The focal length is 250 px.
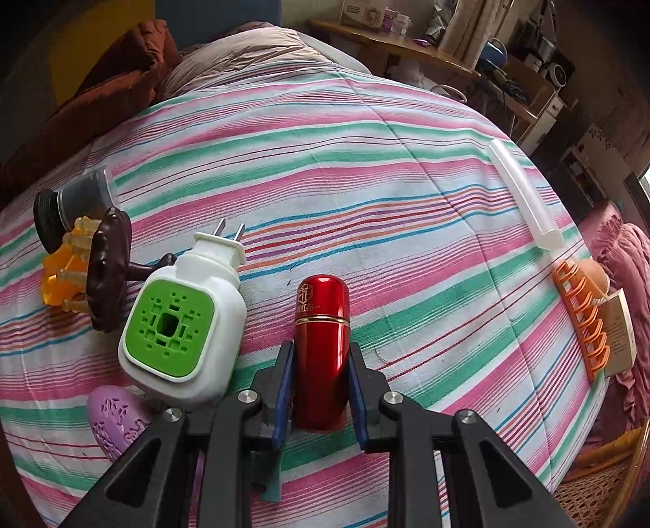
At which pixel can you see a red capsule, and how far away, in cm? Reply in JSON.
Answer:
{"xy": [321, 325], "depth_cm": 10.6}

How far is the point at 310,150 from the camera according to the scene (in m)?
0.183

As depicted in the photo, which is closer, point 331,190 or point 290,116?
point 331,190

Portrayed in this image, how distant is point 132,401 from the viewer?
0.273 ft

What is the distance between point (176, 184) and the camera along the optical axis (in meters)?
0.155

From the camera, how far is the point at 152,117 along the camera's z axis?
18.9 cm

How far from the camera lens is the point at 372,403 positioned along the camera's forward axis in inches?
2.92

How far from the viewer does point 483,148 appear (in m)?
0.243

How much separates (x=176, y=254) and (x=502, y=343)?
0.729 feet

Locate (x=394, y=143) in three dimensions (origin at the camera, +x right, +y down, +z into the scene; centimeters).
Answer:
(7.2, -13.5, 20.5)

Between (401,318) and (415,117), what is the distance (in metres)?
0.257

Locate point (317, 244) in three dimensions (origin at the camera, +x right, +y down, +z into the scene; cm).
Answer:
(-0.1, -2.3, 14.8)

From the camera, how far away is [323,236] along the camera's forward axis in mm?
151

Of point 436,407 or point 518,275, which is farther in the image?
point 518,275

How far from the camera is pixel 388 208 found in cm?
16.8

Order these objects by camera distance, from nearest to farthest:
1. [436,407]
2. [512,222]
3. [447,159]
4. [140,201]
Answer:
[436,407], [140,201], [512,222], [447,159]

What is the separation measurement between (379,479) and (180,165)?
0.828 ft

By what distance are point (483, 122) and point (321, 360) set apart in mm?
464
